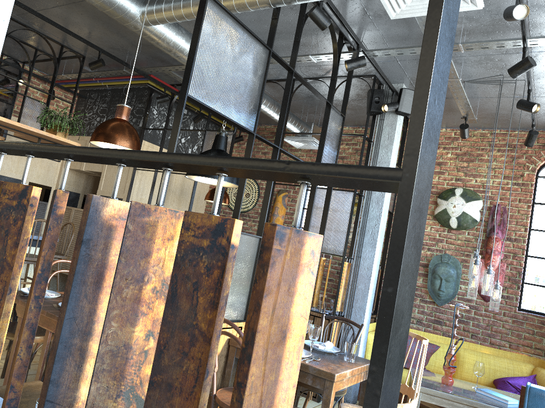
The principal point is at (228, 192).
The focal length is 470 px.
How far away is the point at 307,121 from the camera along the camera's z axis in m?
7.00

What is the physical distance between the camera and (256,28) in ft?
14.3

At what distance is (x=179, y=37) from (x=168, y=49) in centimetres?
14

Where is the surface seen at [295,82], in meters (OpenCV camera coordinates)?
(0.79, -1.29, 5.49)

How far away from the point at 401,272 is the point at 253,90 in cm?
286

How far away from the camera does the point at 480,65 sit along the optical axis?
4.19 m

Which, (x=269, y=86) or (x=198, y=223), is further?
(x=269, y=86)

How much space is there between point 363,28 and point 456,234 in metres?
3.09

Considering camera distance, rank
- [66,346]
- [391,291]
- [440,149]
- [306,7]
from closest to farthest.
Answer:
[391,291] < [66,346] < [306,7] < [440,149]

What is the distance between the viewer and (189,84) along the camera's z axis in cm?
255

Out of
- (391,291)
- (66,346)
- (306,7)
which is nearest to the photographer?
(391,291)

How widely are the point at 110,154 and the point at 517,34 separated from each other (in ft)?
13.2

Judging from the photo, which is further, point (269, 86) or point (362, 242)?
point (269, 86)

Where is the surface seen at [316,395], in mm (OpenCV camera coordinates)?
(863, 1967, 4524)

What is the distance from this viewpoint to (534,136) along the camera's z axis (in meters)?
4.79

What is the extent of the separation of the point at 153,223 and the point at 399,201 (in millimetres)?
252

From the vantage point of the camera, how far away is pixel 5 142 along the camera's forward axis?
25.4 inches

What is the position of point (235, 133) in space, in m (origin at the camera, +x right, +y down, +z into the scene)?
(0.09, -0.72, 5.75)

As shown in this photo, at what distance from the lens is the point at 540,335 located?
16.7 ft

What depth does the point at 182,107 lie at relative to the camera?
2.54 metres

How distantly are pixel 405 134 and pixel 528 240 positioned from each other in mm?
1852

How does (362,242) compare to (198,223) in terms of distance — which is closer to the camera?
(198,223)

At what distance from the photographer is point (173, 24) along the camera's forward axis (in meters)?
4.03
